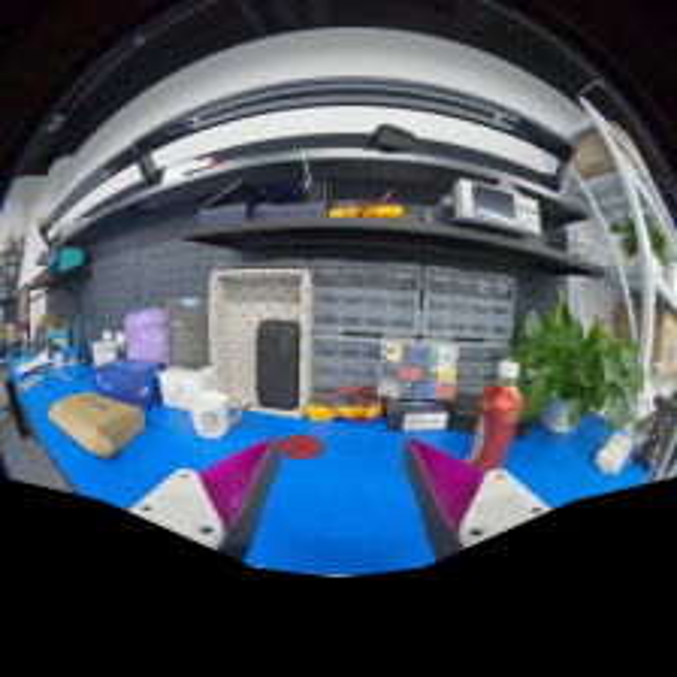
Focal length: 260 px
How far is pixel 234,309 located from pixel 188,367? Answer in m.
That's roughly 0.214 meters.

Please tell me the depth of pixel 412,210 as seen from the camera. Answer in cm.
75.8 centimeters.

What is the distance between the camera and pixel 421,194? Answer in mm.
It's about 749 millimeters away.

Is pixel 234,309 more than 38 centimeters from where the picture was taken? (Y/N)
Y.

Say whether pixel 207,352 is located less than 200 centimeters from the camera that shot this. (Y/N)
Y.

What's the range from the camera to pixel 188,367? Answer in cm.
About 66.1 centimeters from the camera.

